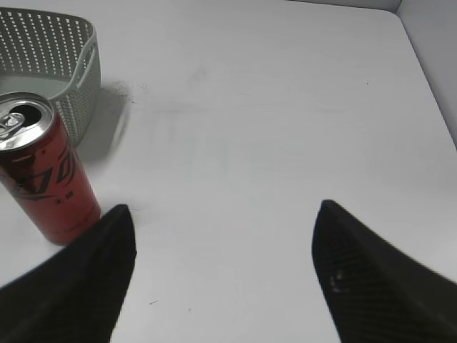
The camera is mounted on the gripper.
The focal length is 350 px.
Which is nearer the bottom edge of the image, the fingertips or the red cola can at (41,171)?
The fingertips
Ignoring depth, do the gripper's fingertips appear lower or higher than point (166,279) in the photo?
Higher
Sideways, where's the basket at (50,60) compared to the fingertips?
21.9 cm to the left
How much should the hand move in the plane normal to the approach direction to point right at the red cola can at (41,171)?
12.0 cm to the left, 3.1 cm down
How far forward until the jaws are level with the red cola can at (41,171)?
Around 11.2 cm
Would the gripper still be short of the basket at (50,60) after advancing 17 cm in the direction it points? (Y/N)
Y
